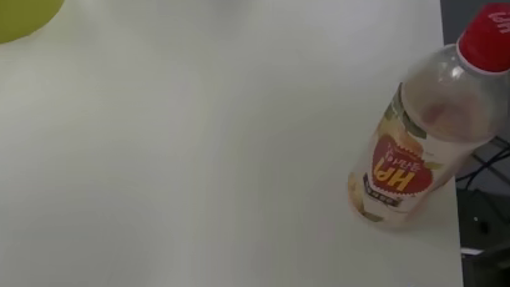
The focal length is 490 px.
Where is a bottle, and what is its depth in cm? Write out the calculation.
Pixel: (440, 110)
Edges: (408, 76), (475, 146)
Size in the image = sqrt((475 - 408)**2 + (146 - 76)**2) = 97 px
Actual size ~ 6.0 cm
Distance = focal length * actual size / size in the image = 490 * 6.0 / 97 = 30.3 cm
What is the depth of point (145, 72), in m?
0.497
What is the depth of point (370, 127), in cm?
47.2
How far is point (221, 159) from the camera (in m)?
0.450
